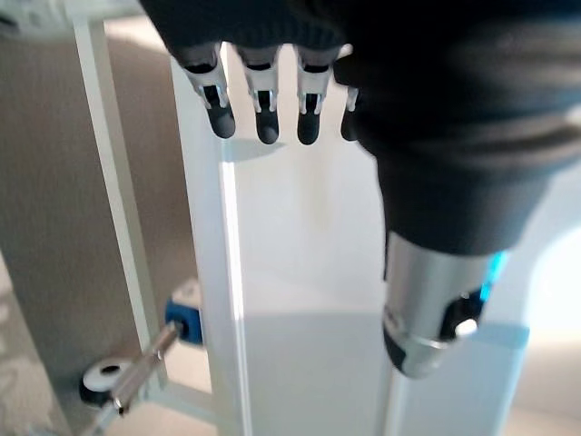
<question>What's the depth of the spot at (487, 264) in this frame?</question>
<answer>I'd say 6.1 centimeters.</answer>
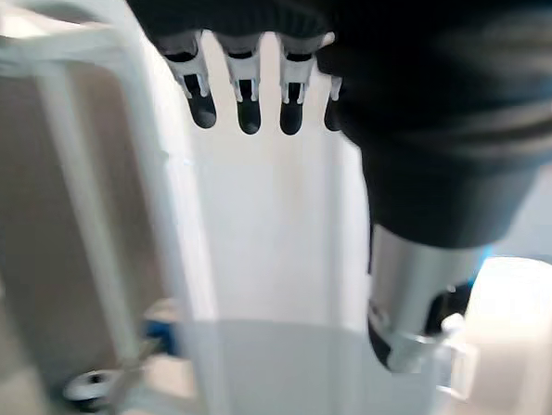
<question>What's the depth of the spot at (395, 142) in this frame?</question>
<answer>I'd say 5.5 centimeters.</answer>
